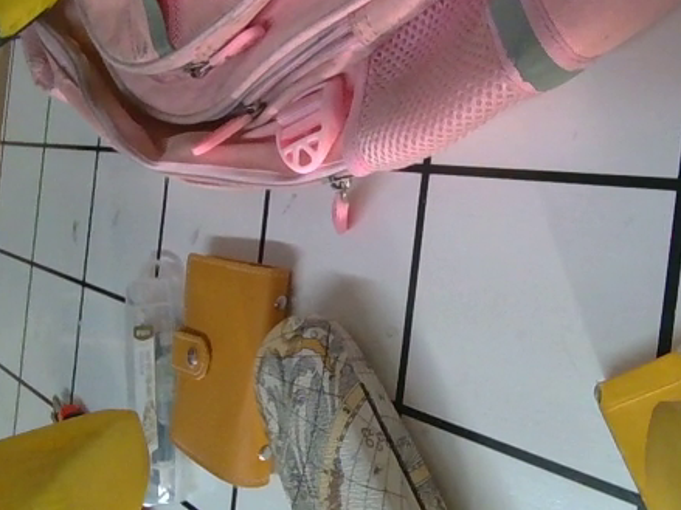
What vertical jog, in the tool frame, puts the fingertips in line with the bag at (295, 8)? Up: 35 millimeters.
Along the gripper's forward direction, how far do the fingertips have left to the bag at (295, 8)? 200 millimeters.
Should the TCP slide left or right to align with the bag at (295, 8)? Left.
